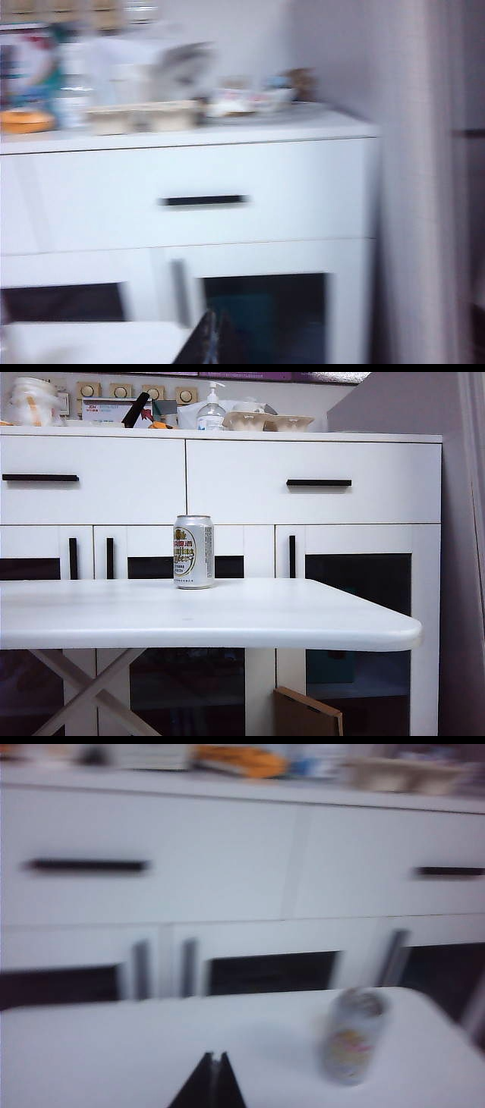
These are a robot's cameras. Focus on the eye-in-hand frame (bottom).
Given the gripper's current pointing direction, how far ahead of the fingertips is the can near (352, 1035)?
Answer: 230 millimetres
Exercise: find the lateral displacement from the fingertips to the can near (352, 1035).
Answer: right 129 millimetres
